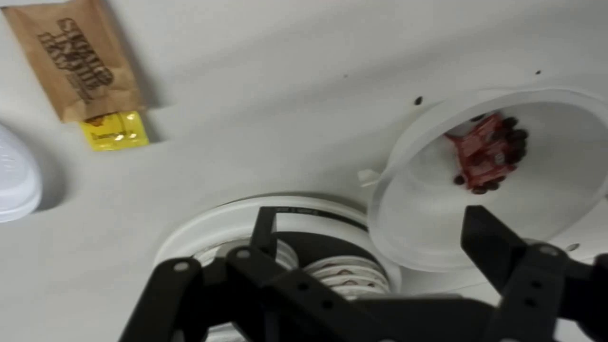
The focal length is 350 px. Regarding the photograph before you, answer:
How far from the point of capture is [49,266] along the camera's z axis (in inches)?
12.50

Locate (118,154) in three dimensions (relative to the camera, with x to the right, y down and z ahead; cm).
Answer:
(-13.0, -1.3, 24.0)

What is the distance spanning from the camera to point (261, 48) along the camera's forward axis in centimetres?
19.9

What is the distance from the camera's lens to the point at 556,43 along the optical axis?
0.211 meters

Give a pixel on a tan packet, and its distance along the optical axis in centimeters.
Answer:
[73,61], 18.3 centimeters

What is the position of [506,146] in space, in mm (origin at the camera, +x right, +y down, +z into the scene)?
(139, -19, 243)

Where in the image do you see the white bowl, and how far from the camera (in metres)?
[560,159], 0.250 metres

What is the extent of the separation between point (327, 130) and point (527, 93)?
0.131 m

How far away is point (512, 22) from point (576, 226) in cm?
24.0

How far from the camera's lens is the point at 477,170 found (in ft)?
0.831

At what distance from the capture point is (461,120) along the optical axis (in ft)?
0.726

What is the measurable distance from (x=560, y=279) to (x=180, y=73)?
0.660ft

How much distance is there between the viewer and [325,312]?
0.268 ft

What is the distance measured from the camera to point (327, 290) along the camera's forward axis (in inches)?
3.53

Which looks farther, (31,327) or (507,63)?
(31,327)

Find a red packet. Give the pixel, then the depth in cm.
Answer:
[483,152], 24.5 cm

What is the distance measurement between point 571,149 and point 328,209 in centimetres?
17.7

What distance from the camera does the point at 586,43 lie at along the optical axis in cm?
21.2

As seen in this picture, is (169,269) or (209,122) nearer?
(169,269)

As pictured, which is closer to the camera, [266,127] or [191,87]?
[191,87]

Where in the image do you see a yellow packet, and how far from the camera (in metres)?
(117, 132), 0.213 metres
